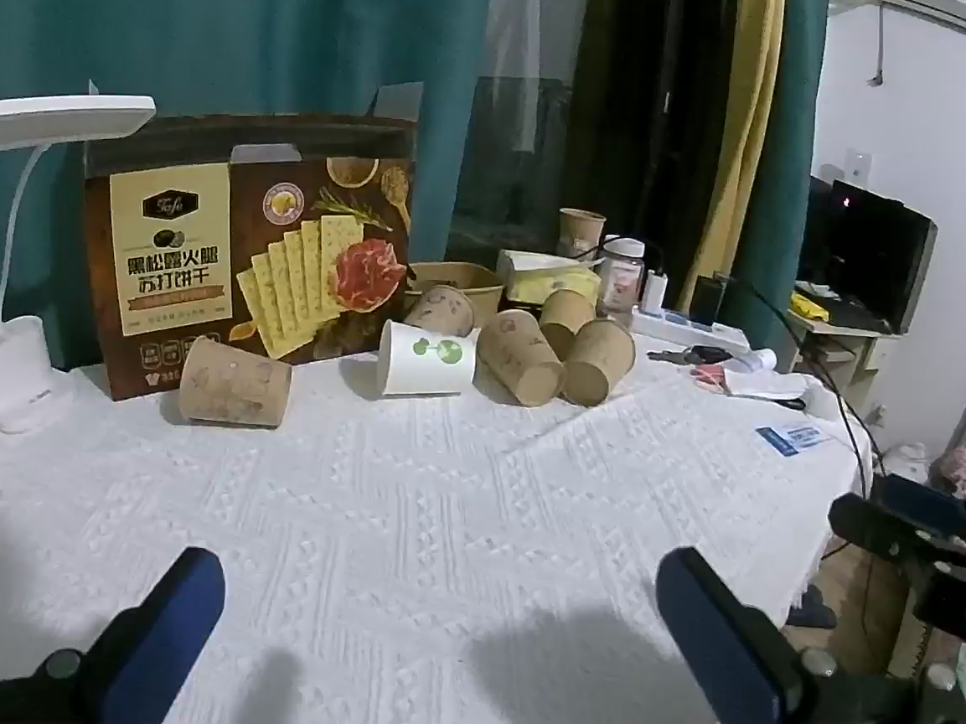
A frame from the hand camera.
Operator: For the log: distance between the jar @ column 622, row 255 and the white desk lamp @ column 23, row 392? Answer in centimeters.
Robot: Around 79.5 centimeters.
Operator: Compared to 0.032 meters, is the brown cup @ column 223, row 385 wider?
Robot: yep
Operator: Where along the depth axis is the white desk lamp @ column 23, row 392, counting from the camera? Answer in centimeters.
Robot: I'd say 37.5 centimeters.
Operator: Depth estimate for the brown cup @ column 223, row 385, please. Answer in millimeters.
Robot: 386 millimeters from the camera.
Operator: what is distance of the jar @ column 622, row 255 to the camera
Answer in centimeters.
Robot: Estimated at 73.0 centimeters.
